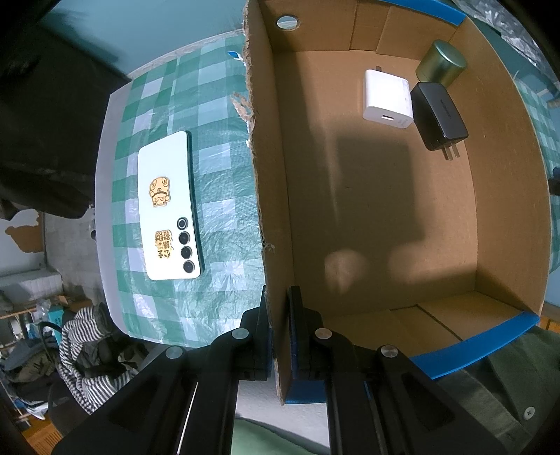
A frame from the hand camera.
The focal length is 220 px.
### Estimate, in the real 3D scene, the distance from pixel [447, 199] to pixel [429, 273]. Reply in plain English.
As the crow flies, pixel [447, 199] to pixel [429, 273] is 8.0 cm.

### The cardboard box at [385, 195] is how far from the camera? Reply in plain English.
From where the picture was taken, the cardboard box at [385, 195] is about 18.1 cm away.

